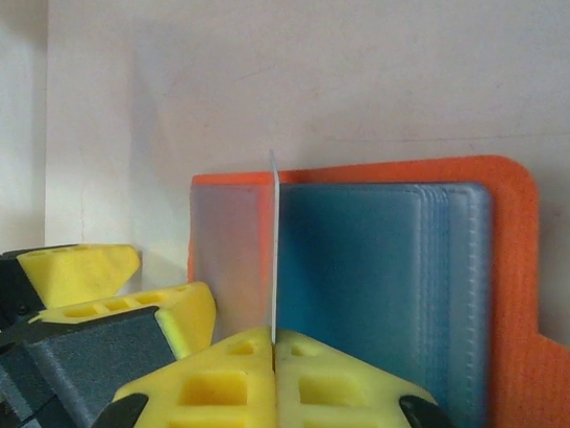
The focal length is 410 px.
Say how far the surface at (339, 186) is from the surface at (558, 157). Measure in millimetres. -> ~45 mm
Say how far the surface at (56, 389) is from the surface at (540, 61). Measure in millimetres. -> ~143 mm
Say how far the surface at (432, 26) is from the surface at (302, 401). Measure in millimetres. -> ~87 mm
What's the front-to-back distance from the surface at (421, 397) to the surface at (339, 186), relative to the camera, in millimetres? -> ~37 mm
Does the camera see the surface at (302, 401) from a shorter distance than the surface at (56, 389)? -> yes
